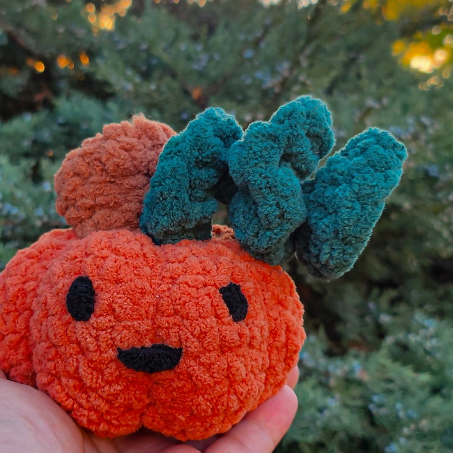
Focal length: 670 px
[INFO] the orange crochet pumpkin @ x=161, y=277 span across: 0.10 m
